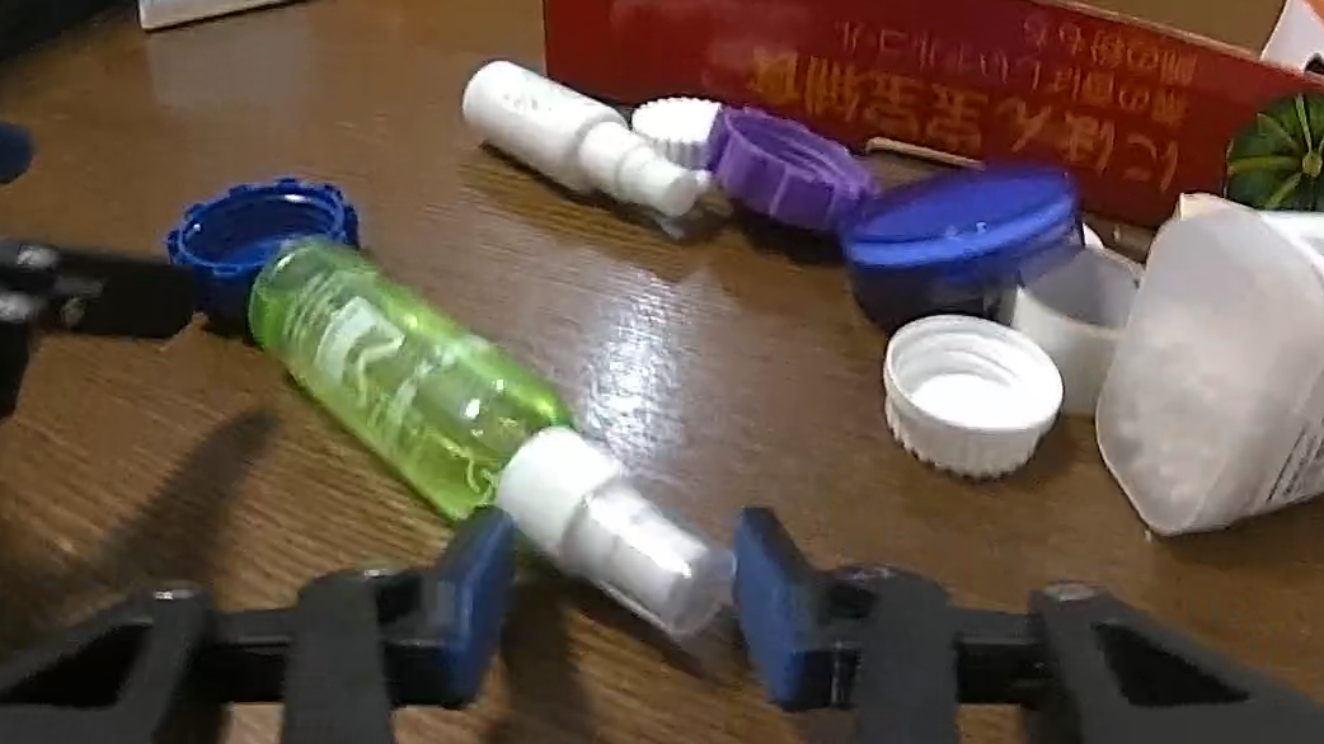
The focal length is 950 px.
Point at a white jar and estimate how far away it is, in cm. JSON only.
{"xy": [1287, 356], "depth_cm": 14.8}
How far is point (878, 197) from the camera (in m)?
0.27
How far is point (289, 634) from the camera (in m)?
0.09
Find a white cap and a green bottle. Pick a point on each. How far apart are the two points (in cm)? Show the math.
White cap: pixel (976, 390), depth ~ 20.2 cm
Green bottle: pixel (426, 390), depth ~ 17.7 cm
Gap across the image ~ 11.7 cm
Depth gap = 20.2 - 17.7 = 2.5 cm
Straight-line distance = sqrt(gap across the image**2 + depth gap**2) = sqrt(11.7**2 + 2.5**2) = 12.0 cm
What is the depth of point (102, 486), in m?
0.19
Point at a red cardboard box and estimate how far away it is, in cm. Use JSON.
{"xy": [934, 23], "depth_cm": 28.9}
